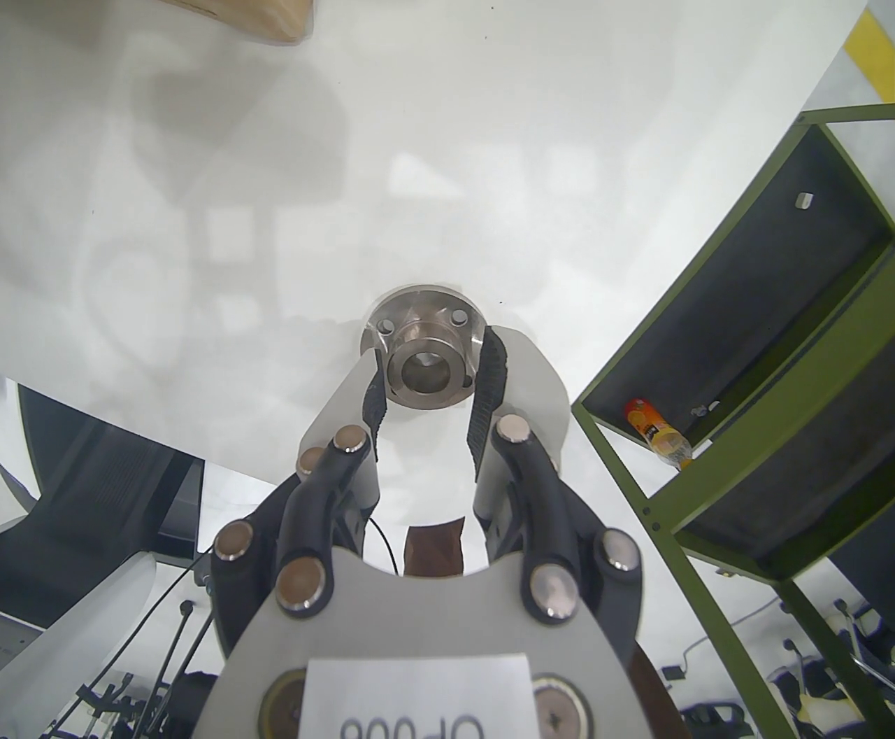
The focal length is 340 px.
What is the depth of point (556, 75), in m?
0.10
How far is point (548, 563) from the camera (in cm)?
6.1
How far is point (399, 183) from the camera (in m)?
0.12
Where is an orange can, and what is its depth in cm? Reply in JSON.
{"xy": [654, 423], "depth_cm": 68.9}
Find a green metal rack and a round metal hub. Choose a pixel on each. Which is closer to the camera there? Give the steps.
Green metal rack: pixel (769, 392), depth ≈ 39.1 cm
Round metal hub: pixel (419, 329), depth ≈ 12.6 cm
Comparison: 12.6 < 39.1
Answer: round metal hub
